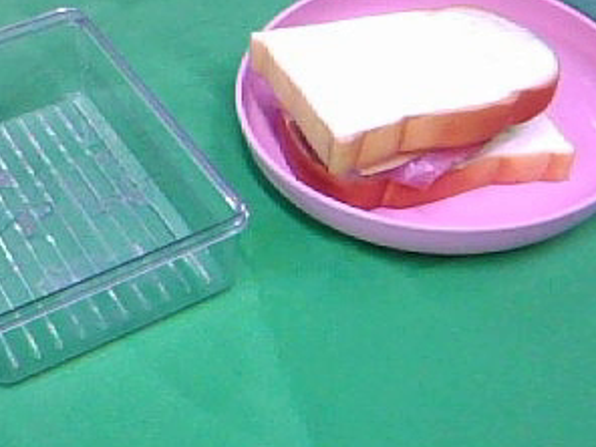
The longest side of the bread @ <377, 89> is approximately 13.5cm.
